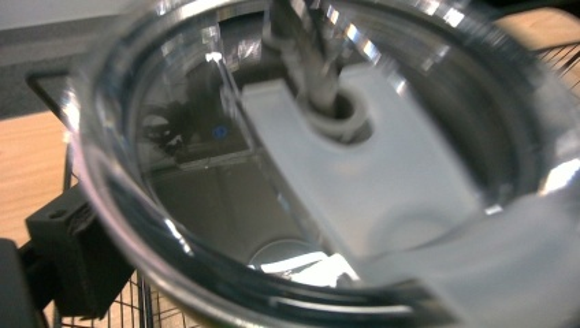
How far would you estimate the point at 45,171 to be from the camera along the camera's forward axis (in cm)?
23.0

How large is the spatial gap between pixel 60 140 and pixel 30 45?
62.31 inches

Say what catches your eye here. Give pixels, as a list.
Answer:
- clear round lid (383,178)

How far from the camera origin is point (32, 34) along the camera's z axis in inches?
55.10

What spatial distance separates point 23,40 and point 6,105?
1.398 feet

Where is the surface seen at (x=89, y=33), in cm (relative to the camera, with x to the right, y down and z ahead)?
(-96.2, -62.8, 141.2)

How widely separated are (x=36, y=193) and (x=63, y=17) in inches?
64.22

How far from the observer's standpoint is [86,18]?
1.446 meters

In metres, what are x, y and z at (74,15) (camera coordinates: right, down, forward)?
(-1.019, -0.704, 1.392)

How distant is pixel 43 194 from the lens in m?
0.219

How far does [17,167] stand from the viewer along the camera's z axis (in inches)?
9.10

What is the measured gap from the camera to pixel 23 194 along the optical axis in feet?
0.717

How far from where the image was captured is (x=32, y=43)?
1.368m

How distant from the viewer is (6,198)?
0.710 ft
